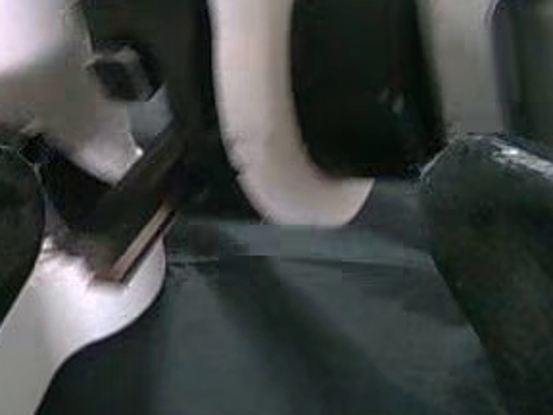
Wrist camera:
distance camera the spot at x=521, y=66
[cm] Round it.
12 cm.

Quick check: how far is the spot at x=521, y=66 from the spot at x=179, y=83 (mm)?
I get 56 mm.

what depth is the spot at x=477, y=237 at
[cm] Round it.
I'd estimate 9 cm.

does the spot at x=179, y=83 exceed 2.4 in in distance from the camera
Yes

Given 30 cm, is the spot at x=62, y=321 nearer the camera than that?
Yes

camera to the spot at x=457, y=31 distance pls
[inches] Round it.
5 in.

